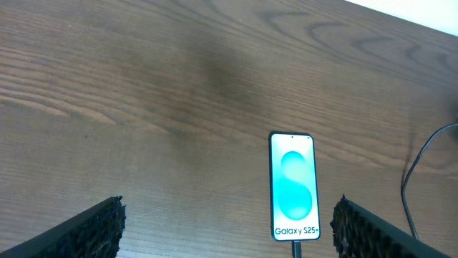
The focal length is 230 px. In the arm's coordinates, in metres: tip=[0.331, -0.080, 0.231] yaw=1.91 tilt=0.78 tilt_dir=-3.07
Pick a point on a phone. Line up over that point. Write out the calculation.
Phone: at (295, 212)
Where the gripper would land: (184, 201)
Error right in the picture ≈ 0.160 m
Error up in the picture ≈ -0.014 m
Picture right, in the arm's axes = (cos(yaw), sin(yaw)) = (cos(1.91), sin(1.91)) = (-0.333, 0.943)
Picture up, in the arm's axes = (-sin(yaw), cos(yaw)) = (-0.943, -0.333)
Move = error right × picture right + error up × picture up = 0.160 × (-0.333, 0.943) + (-0.014) × (-0.943, -0.333) = (-0.040, 0.156) m
Goal = tip + move = (0.331, -0.080) + (-0.040, 0.156) = (0.291, 0.076) m
Length of the move = √((-0.040)² + 0.156²) = 0.161 m
Lined up before moving (within 0.02 m)? 0.161 ≥ 0.02, so no
